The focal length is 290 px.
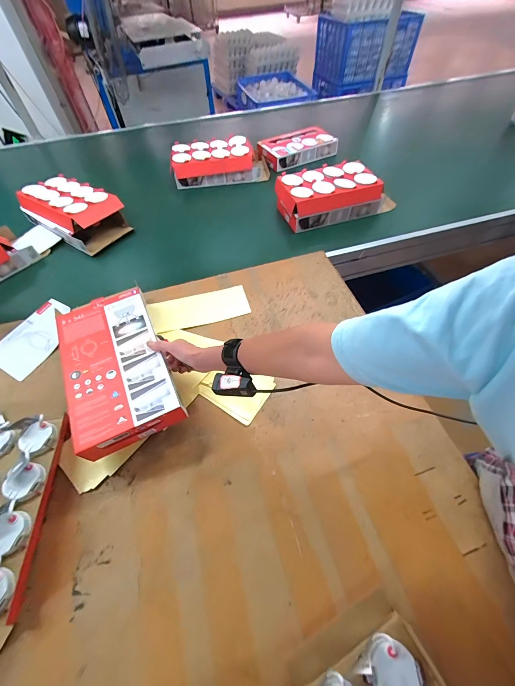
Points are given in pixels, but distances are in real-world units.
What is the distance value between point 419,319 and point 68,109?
9.452 feet

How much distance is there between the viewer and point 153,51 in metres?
1.75

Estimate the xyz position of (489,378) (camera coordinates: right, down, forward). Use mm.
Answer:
(156, 24, 193)

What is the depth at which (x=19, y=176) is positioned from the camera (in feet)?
5.25

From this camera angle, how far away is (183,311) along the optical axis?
745mm

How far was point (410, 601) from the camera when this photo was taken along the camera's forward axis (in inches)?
16.54

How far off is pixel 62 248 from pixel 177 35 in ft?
6.16

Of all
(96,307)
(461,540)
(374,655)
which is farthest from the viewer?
(96,307)

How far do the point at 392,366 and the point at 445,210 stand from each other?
5.013 feet

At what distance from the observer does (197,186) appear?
44.98 inches

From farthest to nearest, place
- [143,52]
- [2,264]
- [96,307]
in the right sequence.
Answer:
1. [143,52]
2. [2,264]
3. [96,307]

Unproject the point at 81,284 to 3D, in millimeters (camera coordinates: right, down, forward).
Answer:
(-589, -198, 965)

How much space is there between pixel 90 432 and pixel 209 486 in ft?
0.74

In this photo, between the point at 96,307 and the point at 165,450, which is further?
the point at 96,307

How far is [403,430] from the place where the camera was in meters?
0.56

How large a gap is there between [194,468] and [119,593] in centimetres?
20.2

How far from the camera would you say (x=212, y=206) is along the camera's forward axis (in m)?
1.23

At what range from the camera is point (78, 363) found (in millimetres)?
548

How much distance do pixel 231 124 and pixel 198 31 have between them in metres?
0.91

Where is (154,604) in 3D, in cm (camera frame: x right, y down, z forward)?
(-15.5, 39.5, 43.6)

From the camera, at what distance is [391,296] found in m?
1.63

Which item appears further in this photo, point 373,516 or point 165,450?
point 165,450

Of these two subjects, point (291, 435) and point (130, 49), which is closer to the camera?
point (291, 435)
